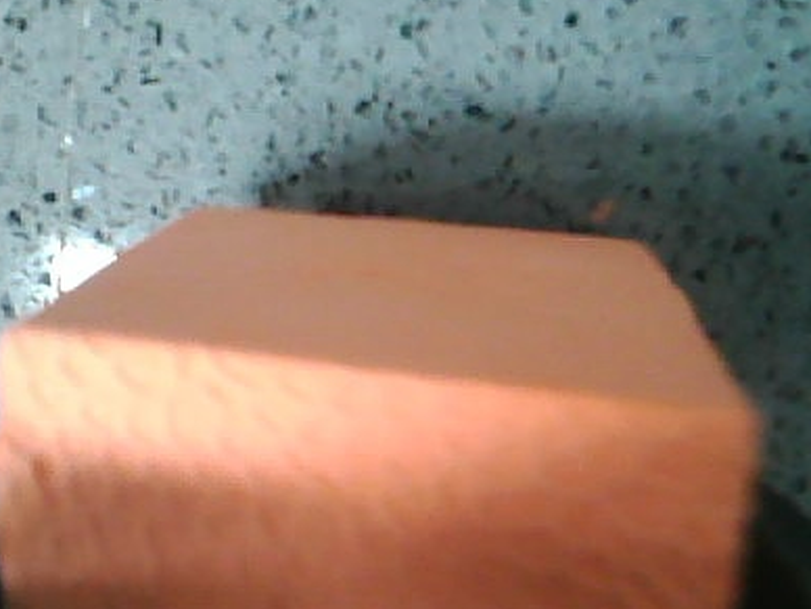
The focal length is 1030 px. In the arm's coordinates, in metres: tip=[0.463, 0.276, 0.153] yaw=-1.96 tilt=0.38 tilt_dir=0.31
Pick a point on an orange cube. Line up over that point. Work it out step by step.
Orange cube: at (368, 463)
Where the gripper would land: (398, 511)
Gap right in the picture ≈ 0.006 m (measured in the arm's xy plane; from this camera angle, the point appears left of the landing spot)
Gap up in the picture ≈ 0.015 m
Picture right, in the arm's axes = (cos(yaw), sin(yaw)) = (cos(-1.96), sin(-1.96)) = (-0.379, -0.925)
Picture up, in the arm's axes = (-sin(yaw), cos(yaw)) = (0.925, -0.379)
Move = gap right · picture right + gap up · picture up = 0.006 · (-0.379, -0.925) + 0.015 · (0.925, -0.379) = (0.012, -0.011) m
New position = tip + move = (0.463, 0.276) + (0.012, -0.011) = (0.475, 0.265) m
Distance to move = √(0.012² + (-0.011)²) = 0.016 m
Lined up already (within 0.02 m)? 0.016 < 0.02, so yes
